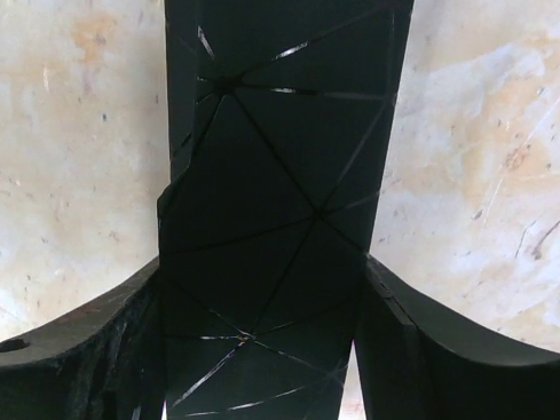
How far into the scene is the spot at pixel (249, 343), counting from the camera? A rough figure will do.
roughly 127 millimetres

I'd like the distance from the camera to the spot at pixel (204, 124). A rough figure will do.
roughly 102 millimetres

What distance separates the spot at pixel (127, 111) from the camera? A rough figure will do.
roughly 131 millimetres

am i right that the spot at pixel (541, 275) is further from camera than the spot at pixel (480, 98)
yes

What's the range from the camera to the spot at pixel (292, 285)? A rough figure will do.
roughly 121 millimetres

how far away is the spot at pixel (213, 364) from the camera in this shot
A rough figure will do.
roughly 128 millimetres

how far away is the spot at pixel (292, 285) from the spot at pixel (127, 111)
A rough figure will do.
roughly 69 millimetres

